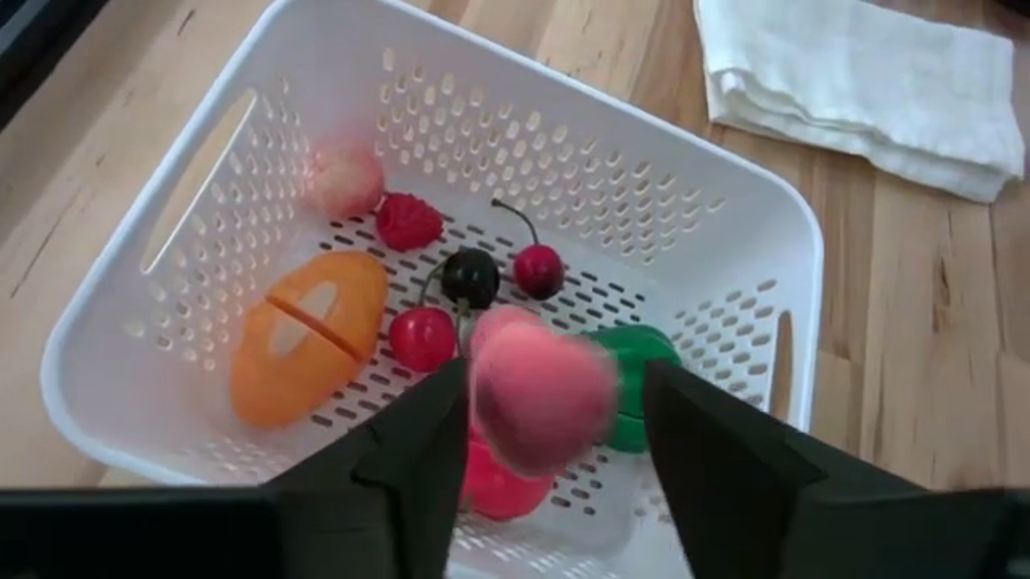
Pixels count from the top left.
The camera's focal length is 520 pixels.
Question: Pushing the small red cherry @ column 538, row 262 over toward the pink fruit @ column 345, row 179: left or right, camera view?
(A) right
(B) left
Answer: (B)

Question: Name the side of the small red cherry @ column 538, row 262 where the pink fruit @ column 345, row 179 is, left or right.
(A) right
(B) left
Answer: (B)

